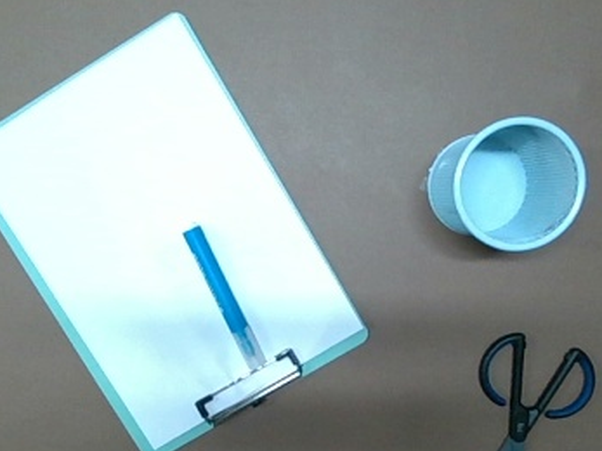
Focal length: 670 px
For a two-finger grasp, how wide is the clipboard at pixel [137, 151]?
~0.221 m

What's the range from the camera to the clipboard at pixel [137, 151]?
~0.551 m

